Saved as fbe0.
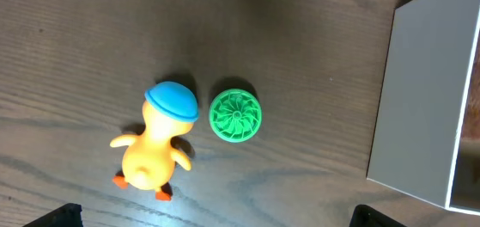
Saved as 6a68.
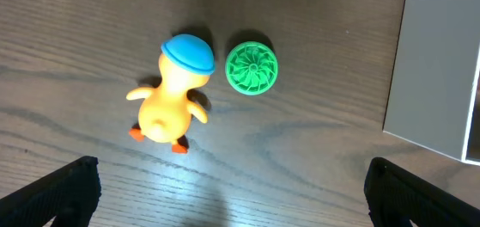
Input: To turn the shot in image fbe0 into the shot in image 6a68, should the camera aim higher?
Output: no
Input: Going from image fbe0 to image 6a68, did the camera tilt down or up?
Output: down
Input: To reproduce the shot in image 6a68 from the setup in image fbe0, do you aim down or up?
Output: down
